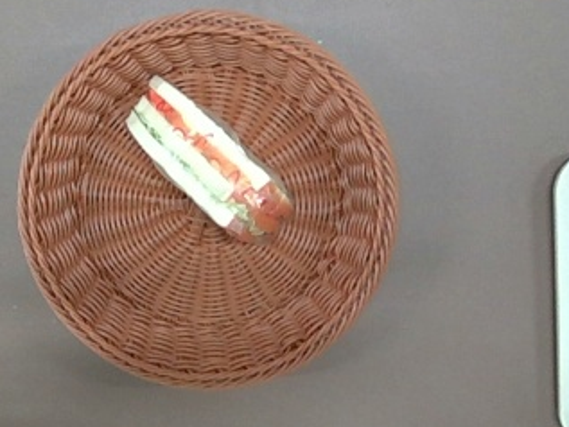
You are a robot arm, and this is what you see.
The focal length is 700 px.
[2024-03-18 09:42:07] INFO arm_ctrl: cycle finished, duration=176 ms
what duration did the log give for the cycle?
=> the log gave a cycle duration of 176 ms.
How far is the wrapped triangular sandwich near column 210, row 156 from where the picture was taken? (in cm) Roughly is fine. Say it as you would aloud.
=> forty-eight centimetres
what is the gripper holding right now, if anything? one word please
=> nothing
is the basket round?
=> yes, it's round
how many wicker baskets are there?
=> there is one wicker basket.
